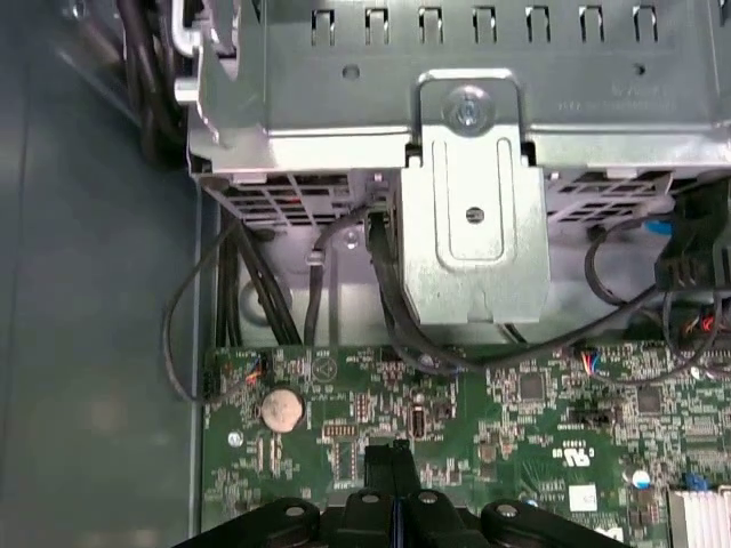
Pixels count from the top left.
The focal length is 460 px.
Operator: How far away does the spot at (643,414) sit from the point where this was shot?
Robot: 22.1 centimetres
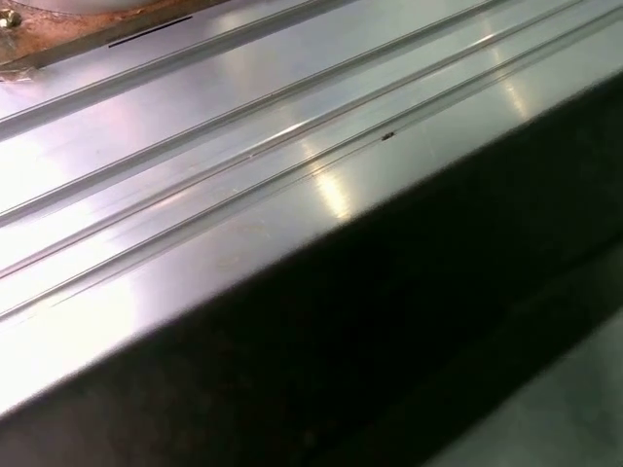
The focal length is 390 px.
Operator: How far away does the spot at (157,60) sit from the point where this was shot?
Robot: 18.9 centimetres
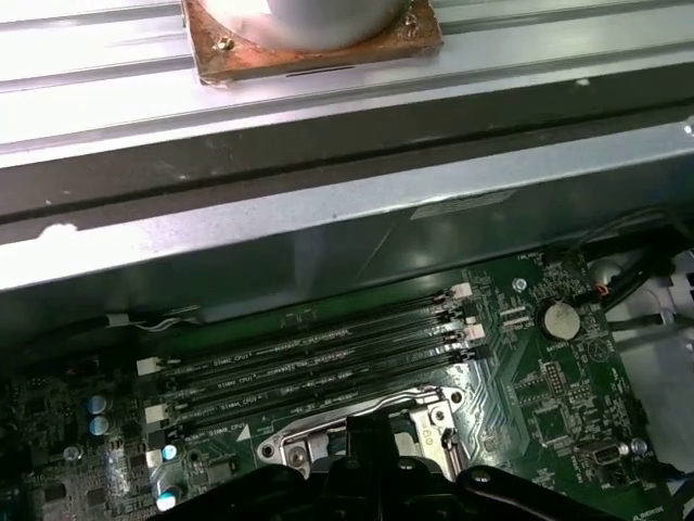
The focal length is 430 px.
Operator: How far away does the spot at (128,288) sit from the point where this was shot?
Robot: 13.1 centimetres
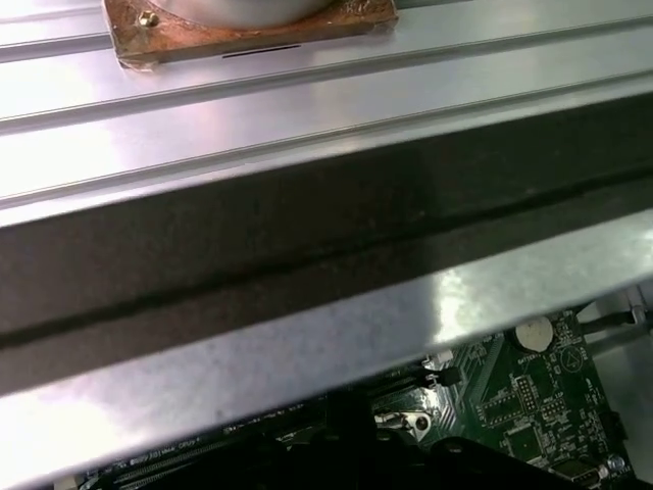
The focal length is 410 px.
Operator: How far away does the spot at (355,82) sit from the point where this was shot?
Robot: 23.1 centimetres
